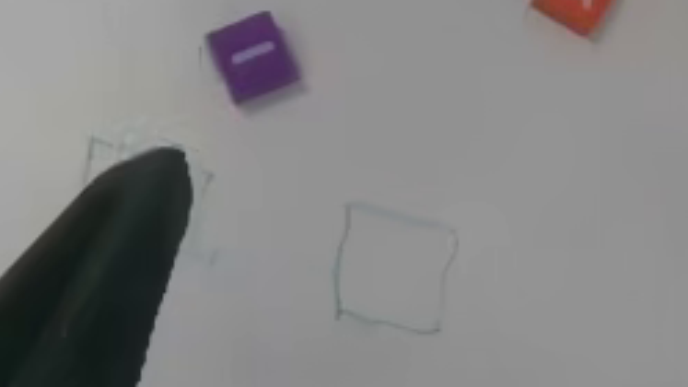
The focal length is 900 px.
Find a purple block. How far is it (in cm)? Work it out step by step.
Position in the image: (250, 48)
Edges: (238, 24), (268, 92)
Size in pixels = √((268 − 238)² + (92 − 24)²) = 74 px
Physical size ≈ 3.1 cm
Distance = focal length × physical size ÷ size in pixels = 900 × 3.1 ÷ 74 = 37.7 cm
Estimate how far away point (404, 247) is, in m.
0.39
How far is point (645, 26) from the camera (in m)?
0.42
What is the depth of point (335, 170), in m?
0.39
